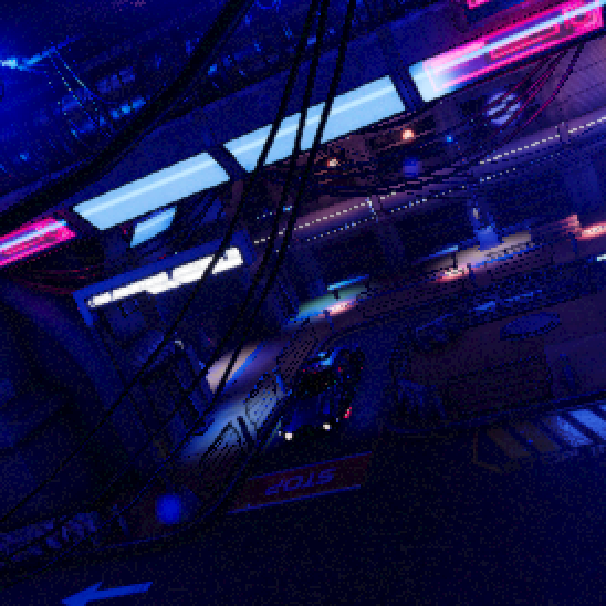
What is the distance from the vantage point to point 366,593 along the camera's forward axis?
14499 mm

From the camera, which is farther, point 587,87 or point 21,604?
point 587,87

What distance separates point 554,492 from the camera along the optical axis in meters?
15.3

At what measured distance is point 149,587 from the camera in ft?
59.2

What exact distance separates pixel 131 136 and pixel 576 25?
48.1 feet

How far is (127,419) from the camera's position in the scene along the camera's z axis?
2373 centimetres

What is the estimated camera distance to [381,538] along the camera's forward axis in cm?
1614

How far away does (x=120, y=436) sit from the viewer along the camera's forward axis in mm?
23971

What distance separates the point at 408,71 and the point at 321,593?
11.8 meters

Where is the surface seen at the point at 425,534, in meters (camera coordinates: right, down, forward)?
(2.74, 5.15, 15.66)

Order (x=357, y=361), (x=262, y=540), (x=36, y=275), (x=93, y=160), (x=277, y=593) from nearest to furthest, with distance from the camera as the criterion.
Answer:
(x=93, y=160) → (x=277, y=593) → (x=262, y=540) → (x=36, y=275) → (x=357, y=361)

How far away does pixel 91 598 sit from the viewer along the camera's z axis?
18617mm

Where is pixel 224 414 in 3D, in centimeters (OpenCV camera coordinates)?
(-308, 440, 2775)

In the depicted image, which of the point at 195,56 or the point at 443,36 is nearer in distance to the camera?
the point at 195,56

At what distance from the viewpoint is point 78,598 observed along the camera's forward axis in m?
18.9

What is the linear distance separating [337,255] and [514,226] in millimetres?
9760

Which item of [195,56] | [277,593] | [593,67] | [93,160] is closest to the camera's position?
[195,56]

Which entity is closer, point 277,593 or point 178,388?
point 277,593

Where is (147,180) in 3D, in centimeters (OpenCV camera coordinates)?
(-421, -331, 1921)

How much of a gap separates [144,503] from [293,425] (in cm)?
545

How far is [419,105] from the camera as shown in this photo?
17.4 metres

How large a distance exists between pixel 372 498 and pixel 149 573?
248 inches

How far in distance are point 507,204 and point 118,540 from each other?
2594 cm
